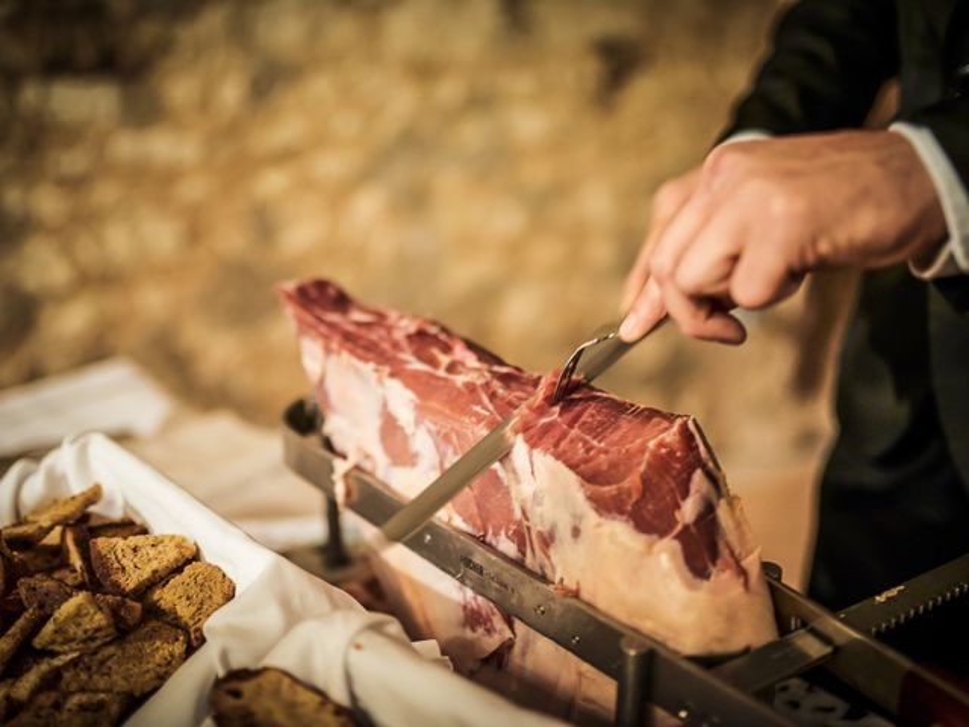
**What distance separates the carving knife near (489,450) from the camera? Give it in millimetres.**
Depth: 708 mm.

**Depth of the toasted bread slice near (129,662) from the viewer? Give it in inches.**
Roughly 25.8 in.

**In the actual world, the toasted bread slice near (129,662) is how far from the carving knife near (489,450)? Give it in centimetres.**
Roughly 21.6 cm.

